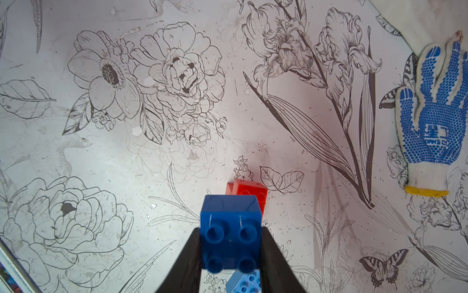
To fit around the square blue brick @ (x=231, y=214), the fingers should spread one inch.
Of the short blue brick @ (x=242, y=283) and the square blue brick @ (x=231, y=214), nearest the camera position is the square blue brick.
